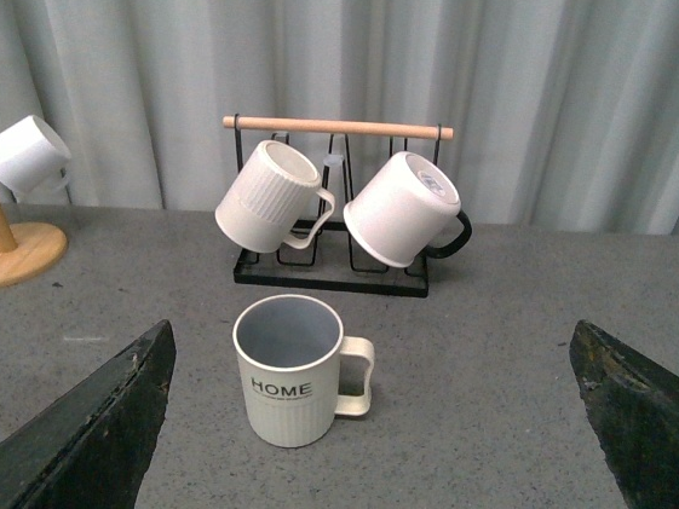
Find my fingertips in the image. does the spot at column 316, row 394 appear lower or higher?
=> In the image, the spot at column 316, row 394 appears lower than the fingertips.
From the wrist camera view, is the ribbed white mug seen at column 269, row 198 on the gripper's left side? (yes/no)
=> yes
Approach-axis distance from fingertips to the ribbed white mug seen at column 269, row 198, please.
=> About 35.1 cm, forward only.
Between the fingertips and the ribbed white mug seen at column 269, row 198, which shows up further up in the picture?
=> The ribbed white mug seen at column 269, row 198 is further up in the picture.
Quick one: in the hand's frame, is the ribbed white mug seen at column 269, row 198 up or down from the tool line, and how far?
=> The gripper should go 14.8 cm down.
